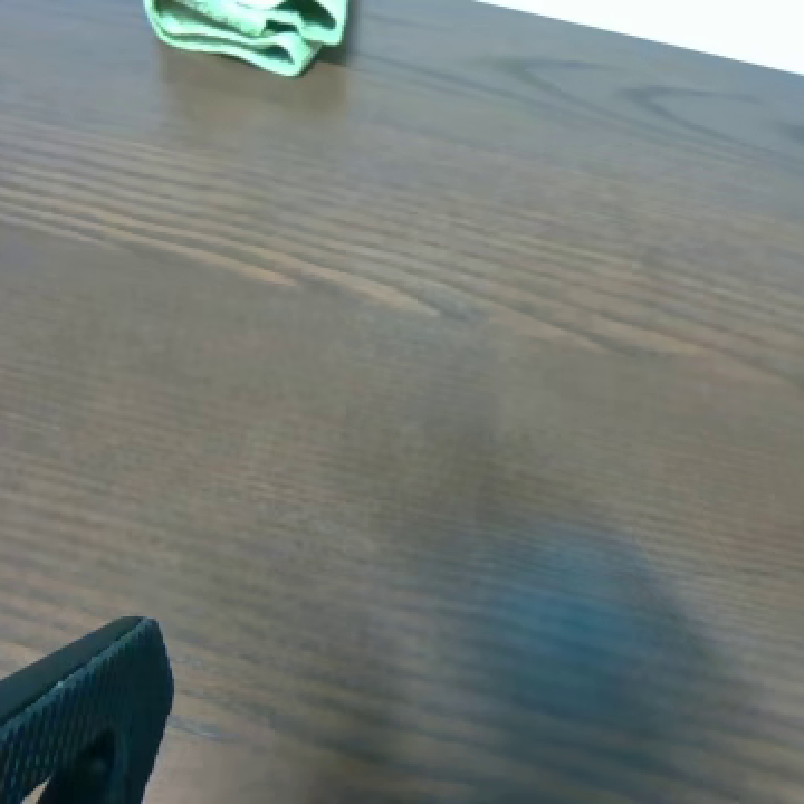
How distant is the cloth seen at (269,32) from the gripper fingertips? Report lengths in cm. Return JSON.
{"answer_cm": 41.7}

